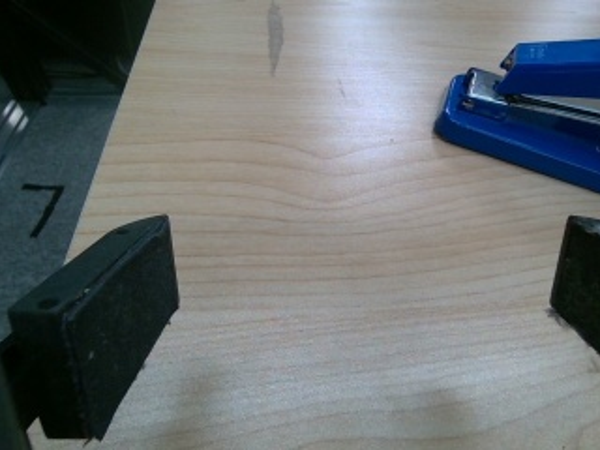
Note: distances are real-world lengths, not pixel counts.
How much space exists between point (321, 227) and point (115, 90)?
4.731ft

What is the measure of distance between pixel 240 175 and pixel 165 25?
0.135 meters

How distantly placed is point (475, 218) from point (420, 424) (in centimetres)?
8.2

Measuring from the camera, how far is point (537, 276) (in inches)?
5.45

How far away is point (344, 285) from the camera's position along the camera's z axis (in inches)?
5.23

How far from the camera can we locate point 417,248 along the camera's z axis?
14.4cm

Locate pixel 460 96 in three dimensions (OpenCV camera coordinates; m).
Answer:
(0.075, -0.060, 0.186)

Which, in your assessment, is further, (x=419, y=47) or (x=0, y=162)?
(x=0, y=162)

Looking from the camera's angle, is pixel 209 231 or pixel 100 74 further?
pixel 100 74

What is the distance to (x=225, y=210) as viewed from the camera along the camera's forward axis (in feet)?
0.497

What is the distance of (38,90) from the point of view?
4.343ft

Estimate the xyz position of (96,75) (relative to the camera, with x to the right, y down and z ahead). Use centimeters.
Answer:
(-69.5, -51.1, 142.9)

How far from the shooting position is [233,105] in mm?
193

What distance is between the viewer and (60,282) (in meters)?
0.066

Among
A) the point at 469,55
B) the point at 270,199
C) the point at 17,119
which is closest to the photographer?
the point at 270,199

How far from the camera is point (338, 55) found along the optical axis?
0.754ft

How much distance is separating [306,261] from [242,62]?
131mm
